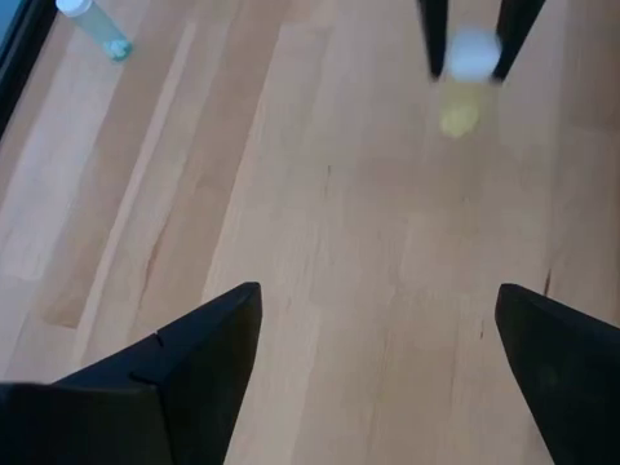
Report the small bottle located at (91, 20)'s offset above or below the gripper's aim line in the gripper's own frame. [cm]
up 10.8 cm
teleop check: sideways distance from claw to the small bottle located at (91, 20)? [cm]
left 21.9 cm
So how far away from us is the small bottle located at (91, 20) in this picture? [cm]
approximately 34.6 cm
